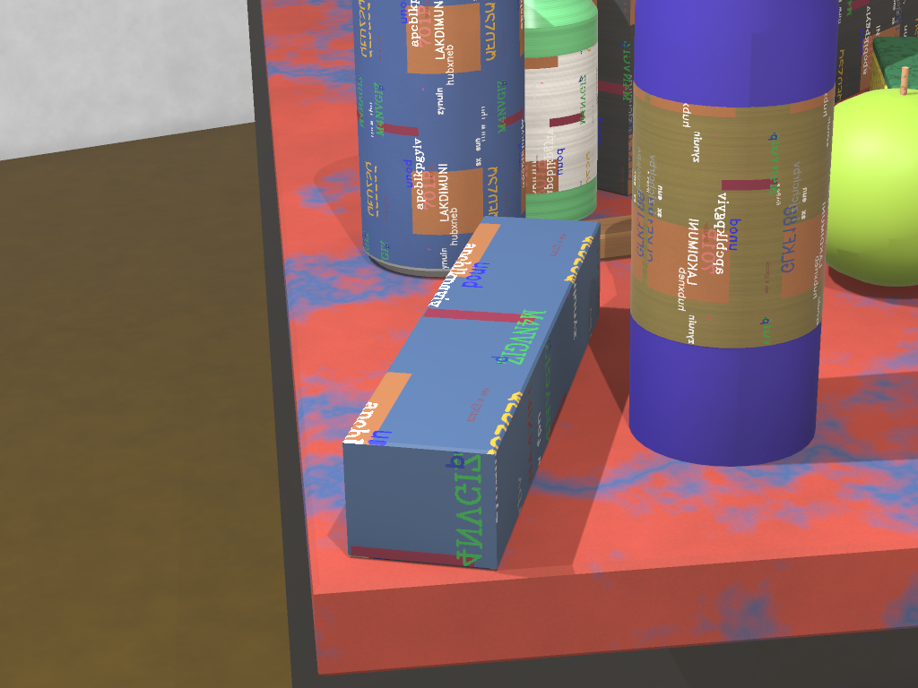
Question: Does the point at (96, 48) appear deeper in the image than the point at (665, 353)?
Options: No | Yes
Answer: Yes

Question: checking depth order, the point at (667, 63) or the point at (521, 231) nearer the camera?
Options: the point at (667, 63) | the point at (521, 231)
Answer: the point at (667, 63)

Question: Am I right that the point at (67, 686) is closer to the camera than the point at (760, 450), or not?
Options: Yes | No
Answer: No

Question: What's the depth of the box at pixel (473, 397) in this frame?
Options: 48 inches | 22 inches | 32 inches | 71 inches
Answer: 22 inches

Question: How far does the camera sit from the point at (425, 565)?
Options: 21 inches | 41 inches | 152 inches | 79 inches
Answer: 21 inches

Question: What's the length of the vector from the point at (665, 353) to the box at pixel (473, 397)? In inches, please. Round it.
Answer: 3 inches.

